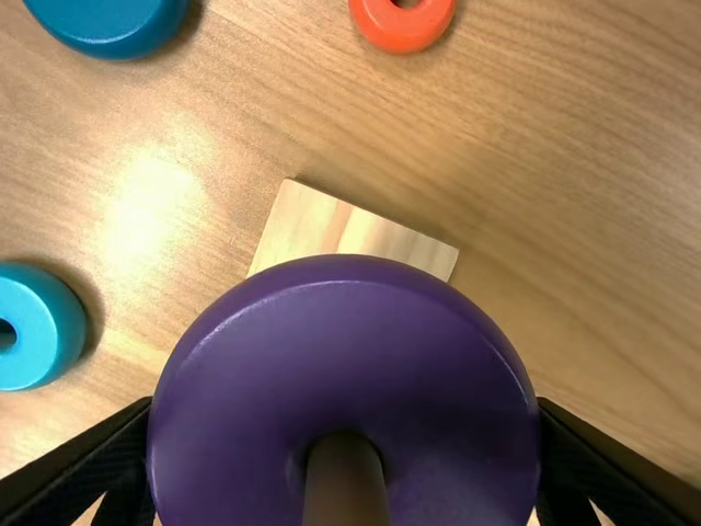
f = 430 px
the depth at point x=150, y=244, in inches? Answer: Roughly 8.0 in.
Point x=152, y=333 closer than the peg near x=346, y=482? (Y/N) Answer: N.
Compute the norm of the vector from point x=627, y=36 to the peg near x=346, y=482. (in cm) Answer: Roughly 21.9 cm.
